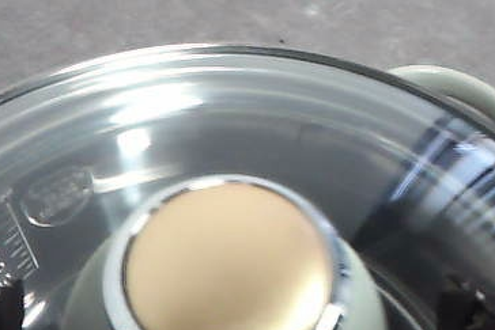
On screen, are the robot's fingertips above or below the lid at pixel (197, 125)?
below
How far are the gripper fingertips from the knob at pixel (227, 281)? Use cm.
roughly 1.6 cm
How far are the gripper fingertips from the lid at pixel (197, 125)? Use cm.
roughly 11.1 cm
